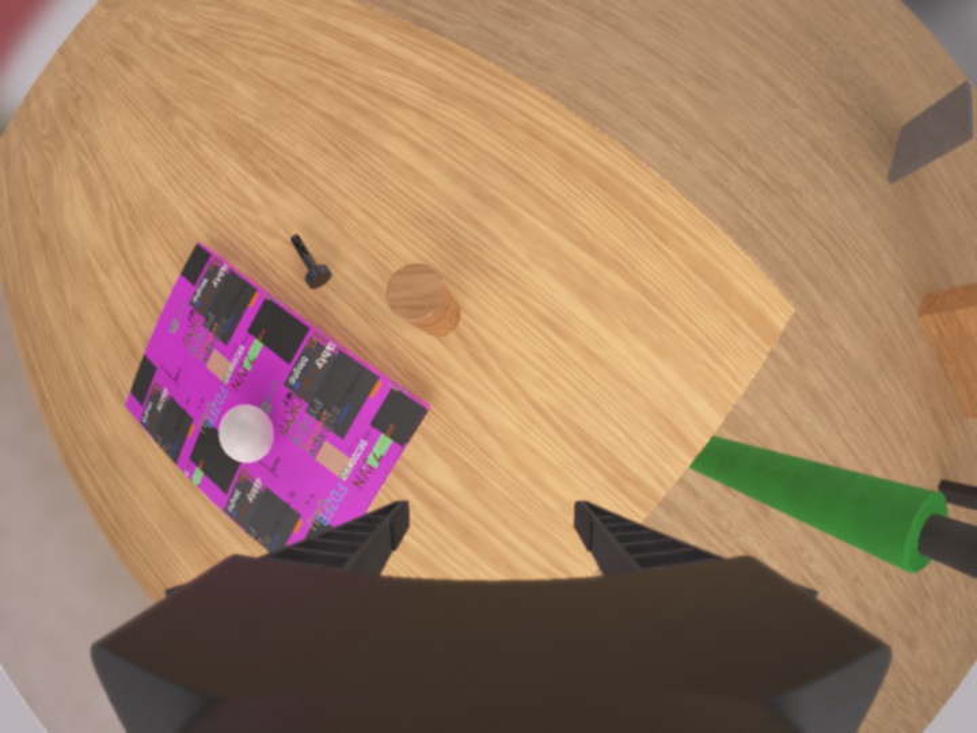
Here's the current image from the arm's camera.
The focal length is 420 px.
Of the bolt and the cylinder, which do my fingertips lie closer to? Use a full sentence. Of the bolt and the cylinder, the one closer to the gripper's fingertips is the cylinder.
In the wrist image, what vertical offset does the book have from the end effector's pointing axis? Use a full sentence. In the end effector frame, the vertical misalignment between the approach axis and the book is 56 millimetres up.
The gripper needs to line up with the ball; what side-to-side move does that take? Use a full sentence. Compared with the fingertips, the ball sits off to the side by 157 millimetres left.
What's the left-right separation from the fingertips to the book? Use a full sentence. The sideways correction needed to align the end effector with the book is 150 millimetres left.
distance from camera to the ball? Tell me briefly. The depth of the ball is 233 millimetres.
